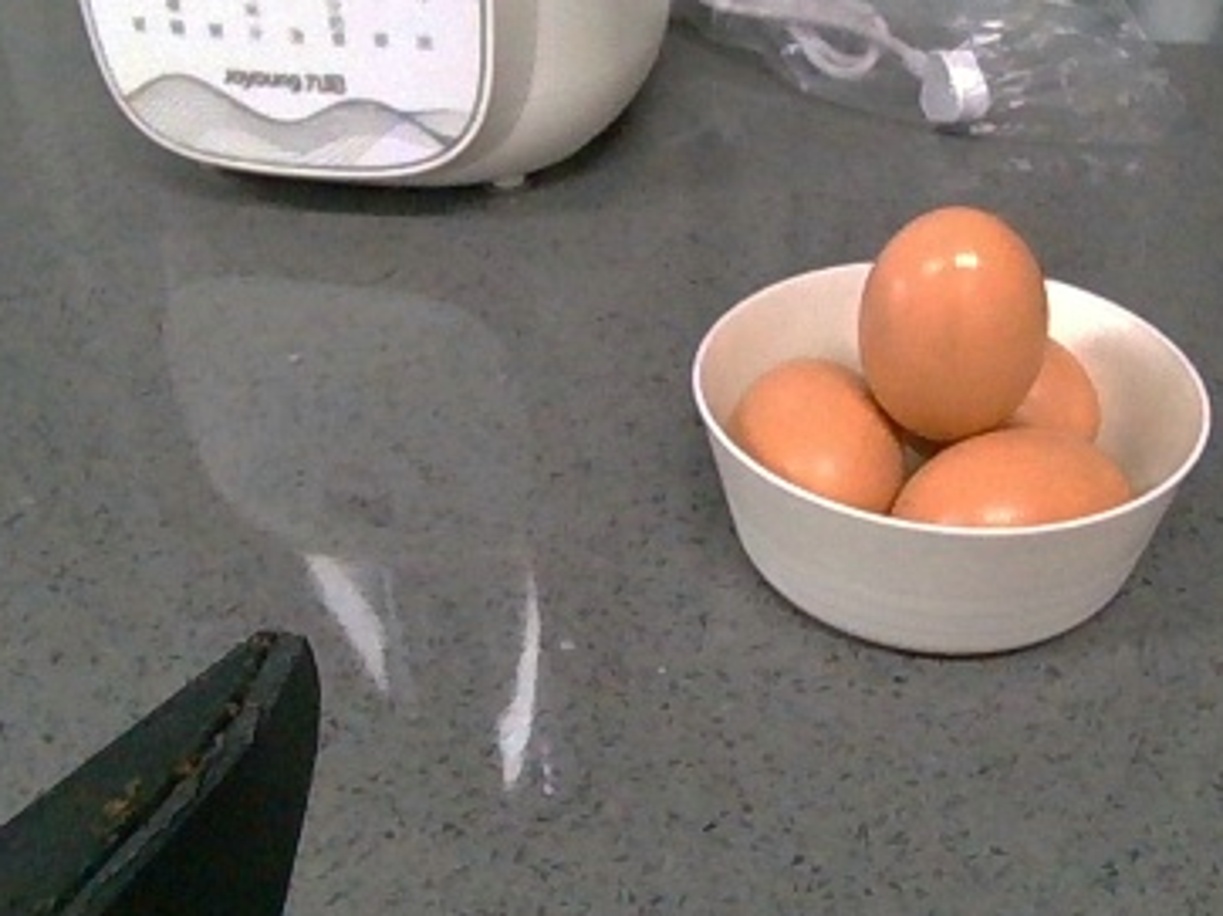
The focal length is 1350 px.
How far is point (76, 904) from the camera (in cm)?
7.0
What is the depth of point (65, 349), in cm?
41.5
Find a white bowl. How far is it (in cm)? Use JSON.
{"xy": [940, 589], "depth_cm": 28.1}
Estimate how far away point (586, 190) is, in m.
0.523
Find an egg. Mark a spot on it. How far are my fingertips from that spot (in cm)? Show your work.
Where the fingertips would meet: pixel (835, 671), depth ≈ 10.0 cm
Egg: pixel (954, 299), depth ≈ 29.2 cm
Ahead = object depth − fingertip depth = 29.2 − 10.0 = 19.2 cm
Right of the fingertips ≈ 4.1 cm
Down from the fingertips ≈ -3.8 cm
Distance = √(ahead² + right² + down²) = √(19.2² + 4.1² + (-3.8)²) = 20.0 cm
